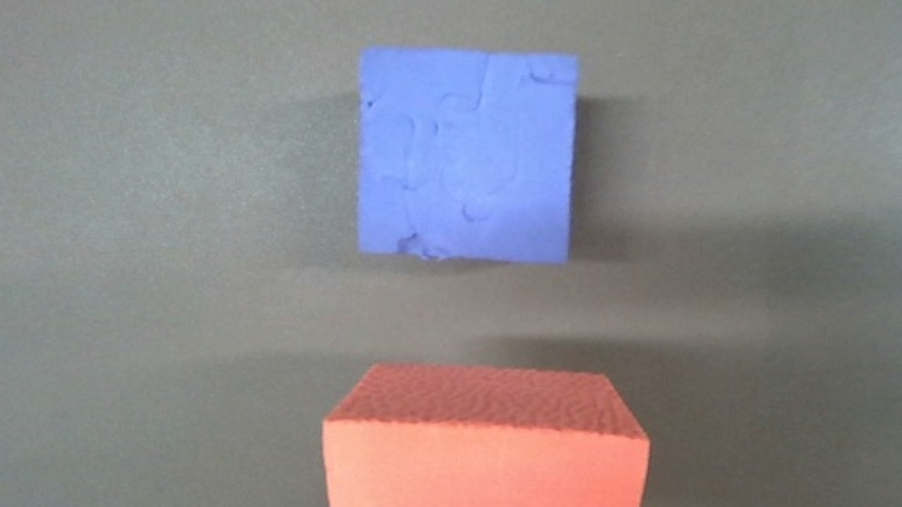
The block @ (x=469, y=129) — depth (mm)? 192
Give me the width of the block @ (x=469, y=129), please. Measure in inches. 2.4
